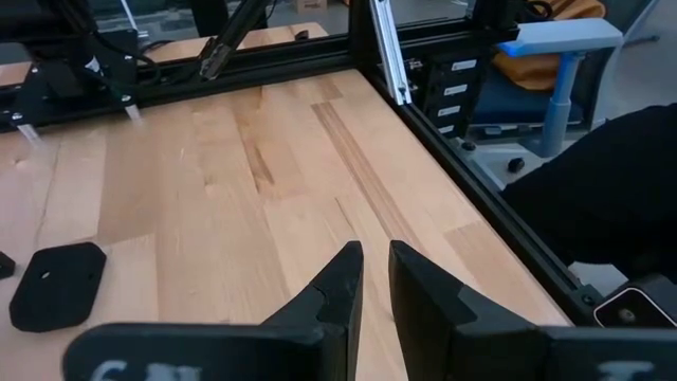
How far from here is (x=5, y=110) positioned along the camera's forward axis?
1.286 ft

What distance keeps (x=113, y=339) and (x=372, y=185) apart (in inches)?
12.36

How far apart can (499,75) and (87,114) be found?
107.0 cm

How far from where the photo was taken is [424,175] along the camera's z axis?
357mm

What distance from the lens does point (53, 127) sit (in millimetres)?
397

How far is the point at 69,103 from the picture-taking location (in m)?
0.383

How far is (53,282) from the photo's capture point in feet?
0.791

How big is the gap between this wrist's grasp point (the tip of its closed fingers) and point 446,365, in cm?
5.1

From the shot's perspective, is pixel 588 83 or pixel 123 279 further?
pixel 588 83

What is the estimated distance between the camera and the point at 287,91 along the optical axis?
458 mm

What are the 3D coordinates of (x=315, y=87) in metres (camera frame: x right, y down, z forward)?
(-0.035, -0.145, 0.467)

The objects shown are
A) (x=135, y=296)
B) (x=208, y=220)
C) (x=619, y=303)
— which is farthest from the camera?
(x=208, y=220)

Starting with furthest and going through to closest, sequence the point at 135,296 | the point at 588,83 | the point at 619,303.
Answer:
the point at 588,83, the point at 135,296, the point at 619,303

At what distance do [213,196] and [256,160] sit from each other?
0.062 meters

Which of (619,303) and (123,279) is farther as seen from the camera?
(123,279)

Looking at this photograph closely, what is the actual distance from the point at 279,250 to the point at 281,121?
0.183 m

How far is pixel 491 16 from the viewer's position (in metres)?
0.544

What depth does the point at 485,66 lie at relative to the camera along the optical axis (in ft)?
1.901

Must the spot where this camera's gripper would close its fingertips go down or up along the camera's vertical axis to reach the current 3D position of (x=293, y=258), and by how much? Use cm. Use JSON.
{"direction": "down", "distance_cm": 3.5}

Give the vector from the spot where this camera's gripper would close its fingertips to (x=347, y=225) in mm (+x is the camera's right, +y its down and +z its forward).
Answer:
(-5, 10, 199)

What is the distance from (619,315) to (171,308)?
31.2 cm

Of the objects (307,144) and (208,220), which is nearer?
(208,220)

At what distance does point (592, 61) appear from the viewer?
85.7 cm

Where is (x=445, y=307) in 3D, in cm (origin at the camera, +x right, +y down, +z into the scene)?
(2.0, 2.1, 6.4)

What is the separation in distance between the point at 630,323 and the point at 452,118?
0.474m

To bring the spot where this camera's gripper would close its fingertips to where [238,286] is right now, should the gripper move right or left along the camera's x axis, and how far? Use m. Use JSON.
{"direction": "left", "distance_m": 0.090}

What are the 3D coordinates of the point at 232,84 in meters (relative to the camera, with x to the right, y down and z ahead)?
(-0.145, -0.145, 0.451)
